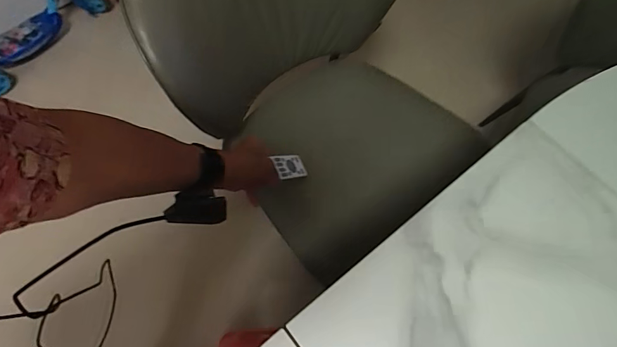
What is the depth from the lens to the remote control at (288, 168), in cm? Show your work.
Opposite edges: (269, 157), (307, 175)
Actual size across the view ≈ 7.1 cm
Apparent size = √((307 − 269)² + (175 − 157)²) = 42 px
Focal length ≈ 380 px
Distance = focal length × actual size ÷ apparent size = 380 × 7.1 ÷ 42 = 64.2 cm
